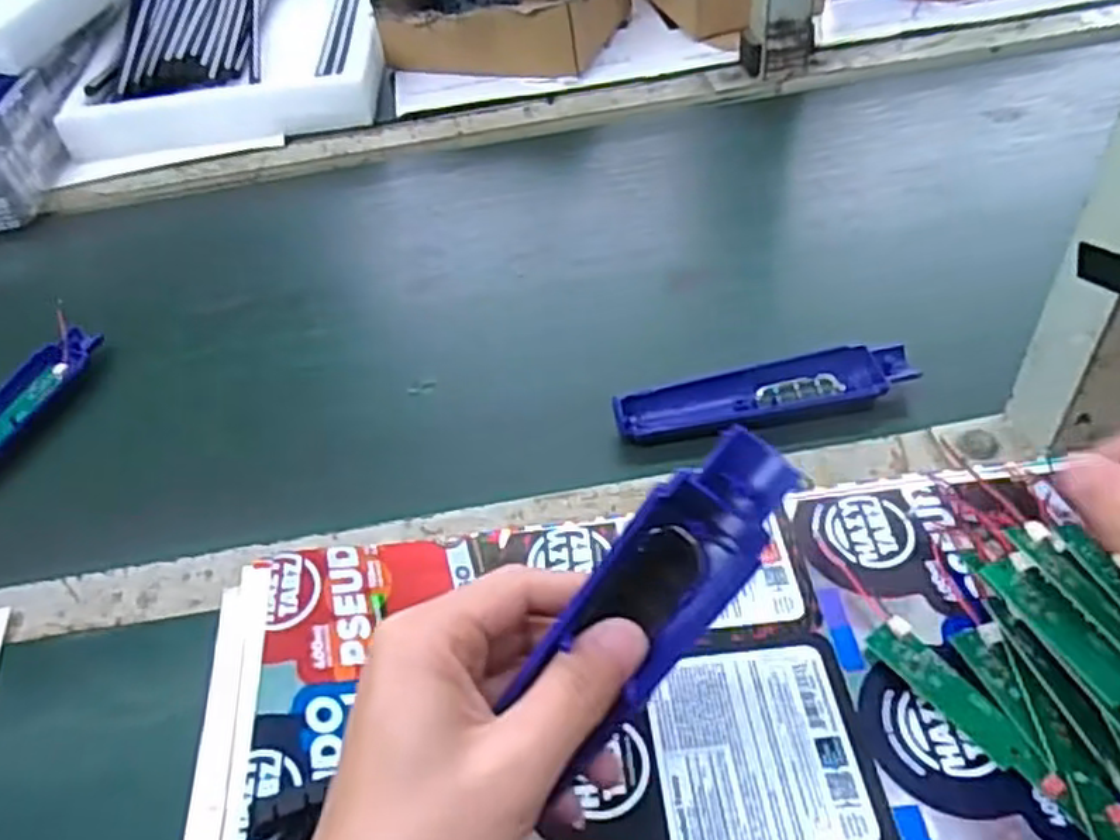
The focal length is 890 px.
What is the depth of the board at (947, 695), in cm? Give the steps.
Edge pixels: (874, 629), (1050, 778)
Physical span ≈ 9.5 cm
Span in the image = √((1050 − 874)² + (778 − 629)²) = 231 px
Distance = focal length × physical span ÷ span in the image = 890 × 9.5 ÷ 231 = 36.6 cm
